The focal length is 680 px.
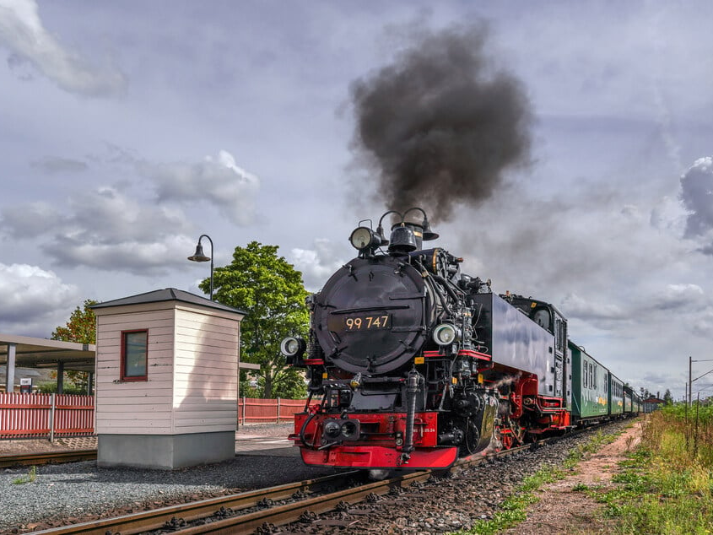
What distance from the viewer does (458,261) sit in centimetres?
1083

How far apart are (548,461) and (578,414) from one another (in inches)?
344

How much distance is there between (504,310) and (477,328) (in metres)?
0.75

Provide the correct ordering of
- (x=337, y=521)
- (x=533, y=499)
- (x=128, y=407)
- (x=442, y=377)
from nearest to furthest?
(x=337, y=521) < (x=533, y=499) < (x=442, y=377) < (x=128, y=407)

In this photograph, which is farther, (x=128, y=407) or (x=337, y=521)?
(x=128, y=407)

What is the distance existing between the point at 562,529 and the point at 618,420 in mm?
32418

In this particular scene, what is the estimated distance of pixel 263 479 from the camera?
9.27m

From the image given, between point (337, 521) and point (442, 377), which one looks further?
point (442, 377)

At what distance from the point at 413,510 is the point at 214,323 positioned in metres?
6.07

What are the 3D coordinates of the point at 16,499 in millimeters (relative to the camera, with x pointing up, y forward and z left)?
(-2516, 7343, 3678)

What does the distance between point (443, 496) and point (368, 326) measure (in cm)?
289

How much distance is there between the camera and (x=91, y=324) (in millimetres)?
37655

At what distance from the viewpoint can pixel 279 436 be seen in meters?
18.6

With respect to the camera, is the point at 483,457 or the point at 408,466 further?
the point at 483,457

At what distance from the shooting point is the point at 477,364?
32.2 feet

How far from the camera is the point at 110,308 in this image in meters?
11.4

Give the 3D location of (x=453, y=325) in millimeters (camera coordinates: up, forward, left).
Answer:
(-757, 8917, -1267)

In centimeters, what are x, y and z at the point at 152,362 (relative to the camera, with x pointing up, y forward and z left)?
(-151, 1077, 323)

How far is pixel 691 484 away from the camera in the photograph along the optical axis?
24.7 ft

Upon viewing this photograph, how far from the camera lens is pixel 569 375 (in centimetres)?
1728

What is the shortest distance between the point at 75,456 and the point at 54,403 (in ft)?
12.2

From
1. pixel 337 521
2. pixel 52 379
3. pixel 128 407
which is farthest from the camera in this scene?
pixel 52 379

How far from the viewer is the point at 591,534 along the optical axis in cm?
514
